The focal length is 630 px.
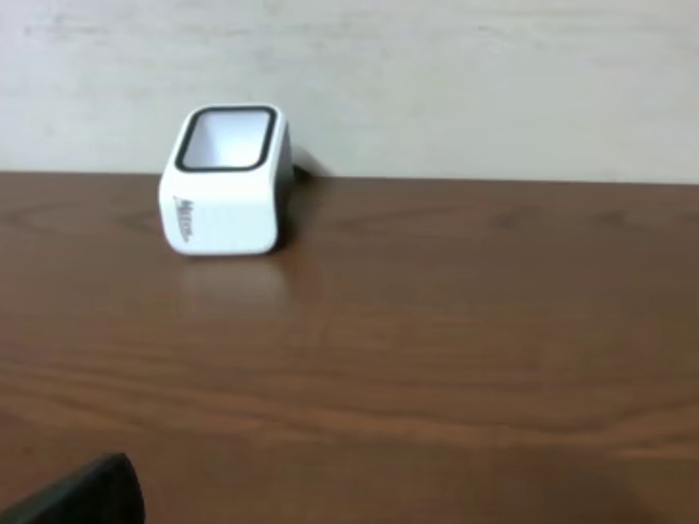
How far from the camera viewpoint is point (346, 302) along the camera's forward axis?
43.4cm

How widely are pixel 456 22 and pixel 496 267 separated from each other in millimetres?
223

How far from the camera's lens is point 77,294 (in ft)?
1.563

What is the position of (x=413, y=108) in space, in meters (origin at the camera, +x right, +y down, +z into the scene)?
(0.061, -0.141, 0.574)

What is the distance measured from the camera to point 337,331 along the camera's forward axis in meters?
0.406

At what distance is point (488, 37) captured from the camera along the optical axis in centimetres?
52.6

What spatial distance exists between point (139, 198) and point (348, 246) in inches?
9.01

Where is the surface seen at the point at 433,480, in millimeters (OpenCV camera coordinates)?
(40, 105, 294)

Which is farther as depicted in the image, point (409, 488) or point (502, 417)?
point (502, 417)

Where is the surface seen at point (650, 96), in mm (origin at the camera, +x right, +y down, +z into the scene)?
(264, -146, 517)

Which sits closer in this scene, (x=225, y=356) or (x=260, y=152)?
(x=225, y=356)

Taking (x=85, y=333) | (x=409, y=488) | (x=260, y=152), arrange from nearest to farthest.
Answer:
1. (x=409, y=488)
2. (x=85, y=333)
3. (x=260, y=152)

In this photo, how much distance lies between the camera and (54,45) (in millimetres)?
626

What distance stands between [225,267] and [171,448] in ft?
0.592

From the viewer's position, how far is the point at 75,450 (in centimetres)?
34.1

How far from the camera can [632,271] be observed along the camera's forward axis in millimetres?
430

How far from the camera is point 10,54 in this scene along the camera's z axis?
64.1 centimetres

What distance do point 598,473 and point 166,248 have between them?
0.375 metres

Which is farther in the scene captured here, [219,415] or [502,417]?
[219,415]

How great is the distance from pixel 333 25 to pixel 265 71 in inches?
3.08

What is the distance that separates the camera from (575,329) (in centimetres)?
38.0

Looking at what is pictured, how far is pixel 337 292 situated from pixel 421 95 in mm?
224

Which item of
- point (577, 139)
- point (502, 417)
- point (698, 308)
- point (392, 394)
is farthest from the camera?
point (577, 139)
